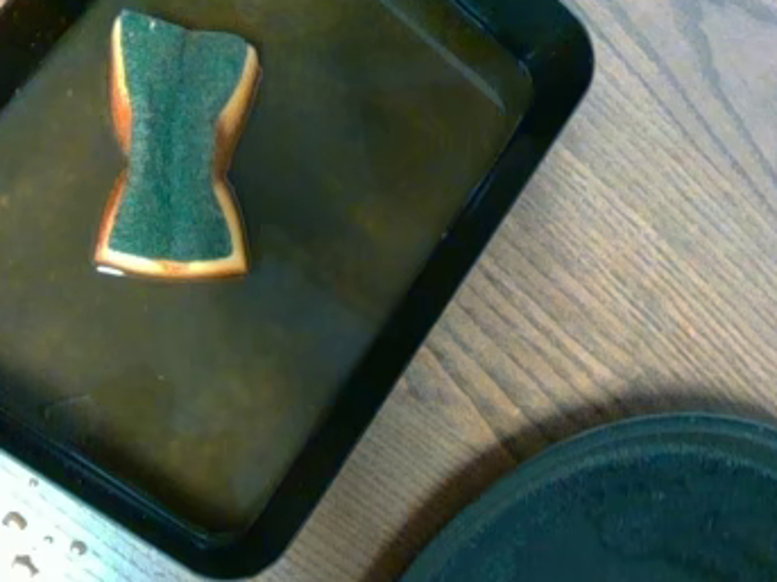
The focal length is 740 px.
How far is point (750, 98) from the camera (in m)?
0.38
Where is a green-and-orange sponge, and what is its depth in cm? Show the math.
Pixel: (177, 148)
Opposite edges: (170, 277), (186, 29)
Apparent size = √((186 - 170)² + (277 - 29)²) = 249 px
True size ≈ 9.2 cm
Depth = focal length × true size / apparent size = 740 × 9.2 / 249 = 27.3 cm
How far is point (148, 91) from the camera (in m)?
0.27
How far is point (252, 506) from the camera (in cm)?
30.2
